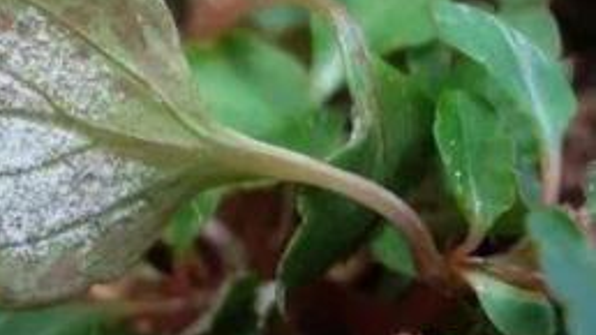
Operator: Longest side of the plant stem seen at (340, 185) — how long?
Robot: I'd guess 2.2 cm.
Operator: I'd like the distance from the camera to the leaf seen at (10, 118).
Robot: It's about 25.5 cm away.
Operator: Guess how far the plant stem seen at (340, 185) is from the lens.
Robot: Roughly 25.4 cm from the viewpoint.
